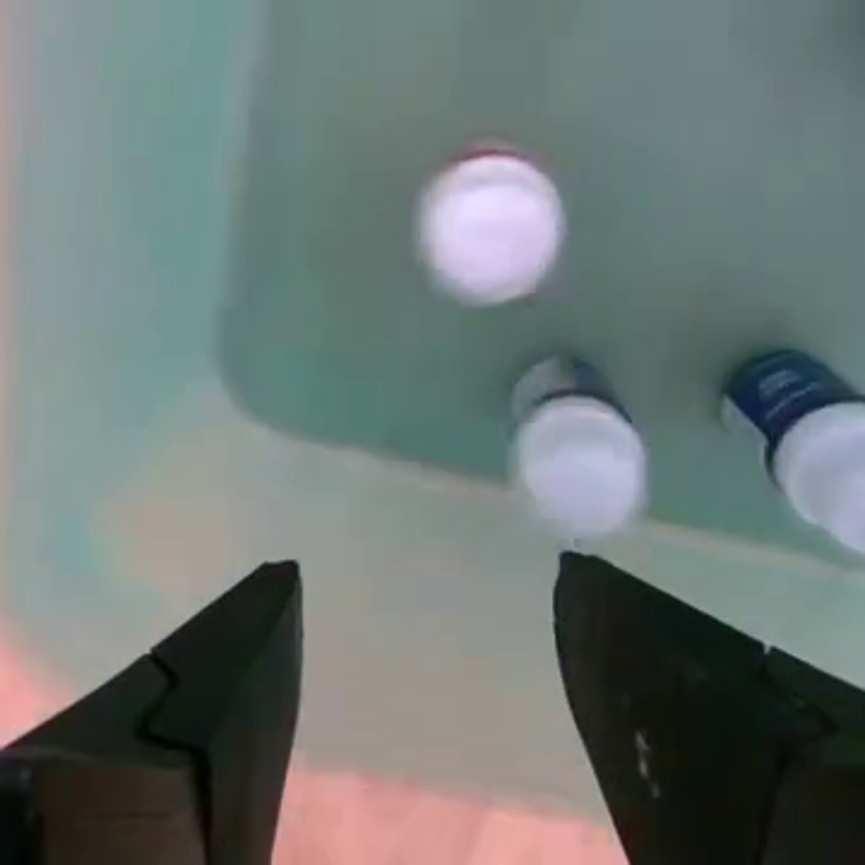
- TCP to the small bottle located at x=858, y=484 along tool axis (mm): 7
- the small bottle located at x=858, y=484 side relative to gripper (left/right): right
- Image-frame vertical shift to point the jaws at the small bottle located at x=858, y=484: up
